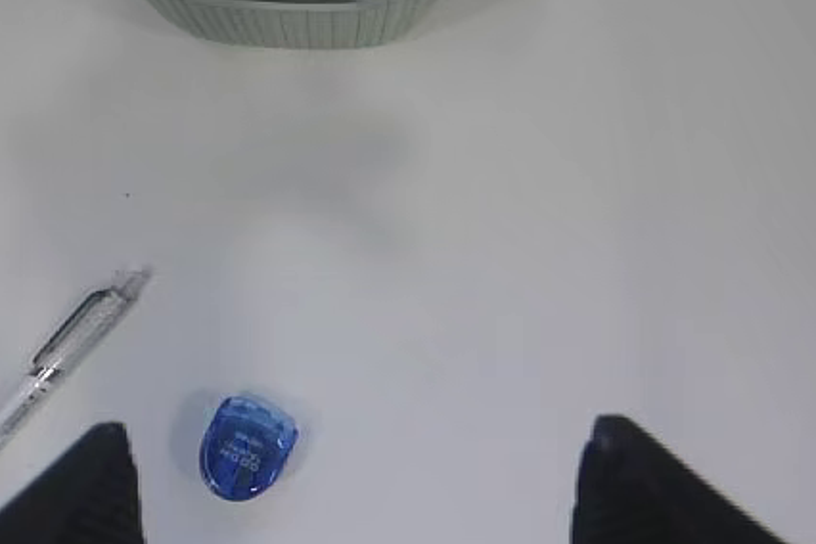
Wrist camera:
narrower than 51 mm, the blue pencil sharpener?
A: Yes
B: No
A: Yes

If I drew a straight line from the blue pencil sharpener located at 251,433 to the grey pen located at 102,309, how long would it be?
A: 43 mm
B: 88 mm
B: 88 mm

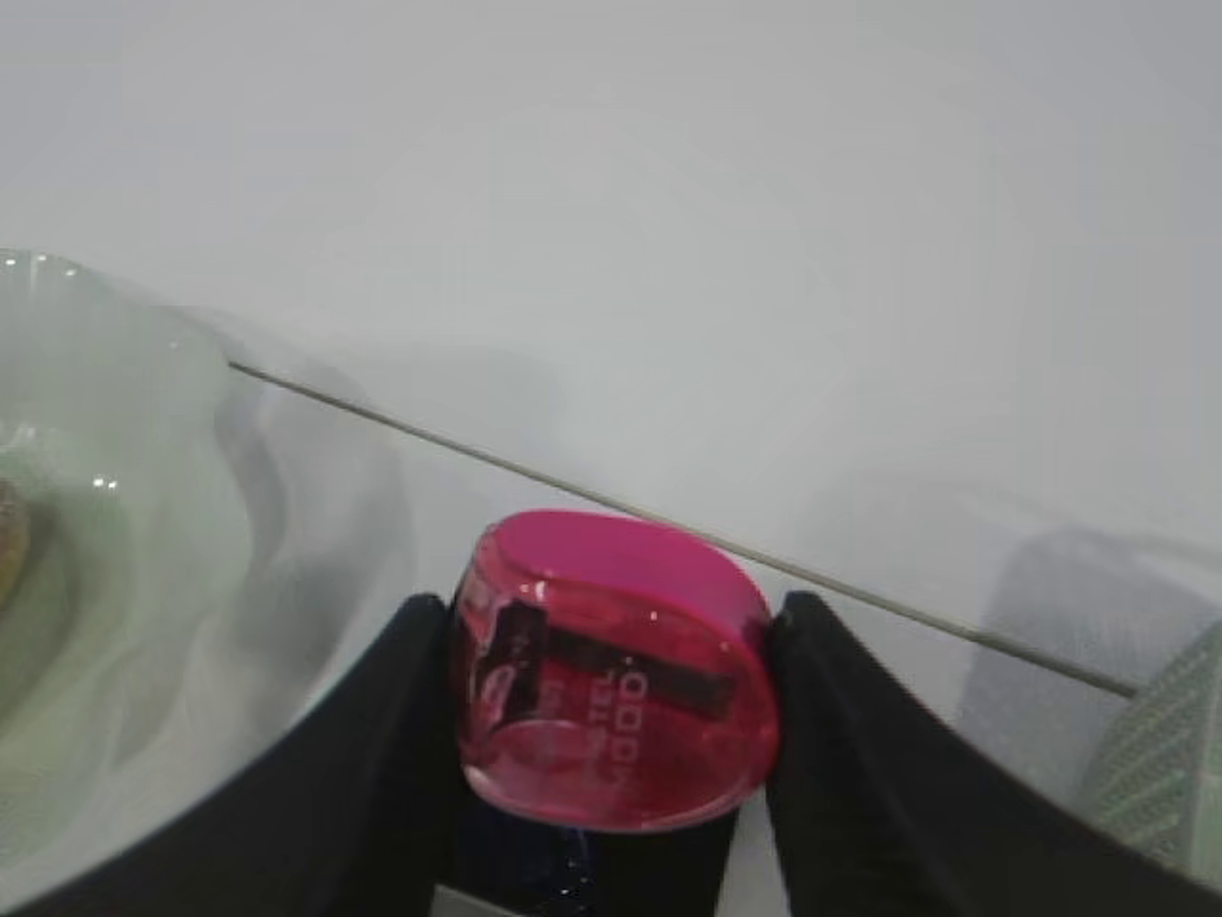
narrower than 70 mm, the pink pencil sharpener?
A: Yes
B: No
A: Yes

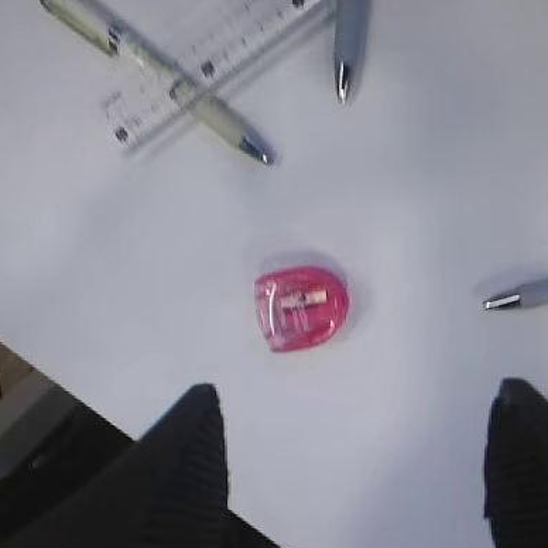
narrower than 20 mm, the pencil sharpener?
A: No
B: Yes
A: No

